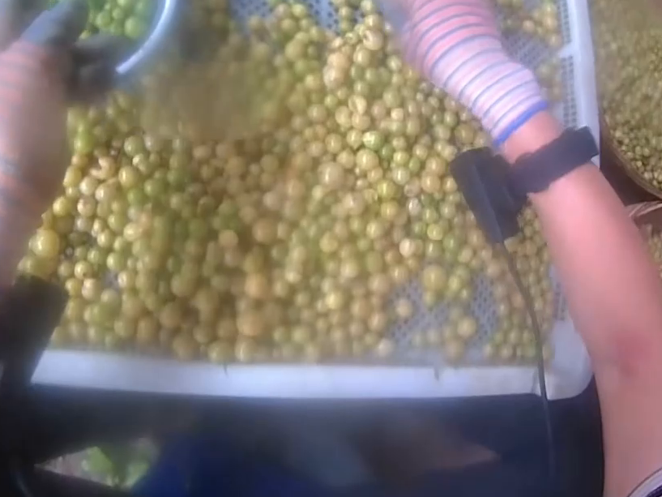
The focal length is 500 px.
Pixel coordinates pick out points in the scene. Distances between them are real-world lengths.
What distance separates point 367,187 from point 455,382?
0.18m

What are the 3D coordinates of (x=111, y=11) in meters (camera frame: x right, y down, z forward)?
(-0.152, -0.177, 0.311)

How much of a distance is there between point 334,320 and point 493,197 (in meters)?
0.16

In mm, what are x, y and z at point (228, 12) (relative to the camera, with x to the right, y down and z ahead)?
(-76, -192, 366)

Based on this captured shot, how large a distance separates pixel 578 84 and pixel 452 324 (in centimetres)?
27.6

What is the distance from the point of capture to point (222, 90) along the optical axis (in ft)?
1.21

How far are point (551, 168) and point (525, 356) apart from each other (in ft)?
0.72

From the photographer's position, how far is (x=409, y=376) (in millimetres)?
398

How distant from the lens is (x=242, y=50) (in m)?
0.37

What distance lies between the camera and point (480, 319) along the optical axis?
453mm

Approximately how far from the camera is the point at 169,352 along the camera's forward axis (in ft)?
1.14

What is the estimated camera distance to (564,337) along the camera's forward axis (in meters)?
0.46

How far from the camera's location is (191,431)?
46.1cm

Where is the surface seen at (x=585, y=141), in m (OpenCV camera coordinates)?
(0.178, -0.075, 0.308)

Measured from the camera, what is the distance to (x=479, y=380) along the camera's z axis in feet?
1.36

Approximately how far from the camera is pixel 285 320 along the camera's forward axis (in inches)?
14.99
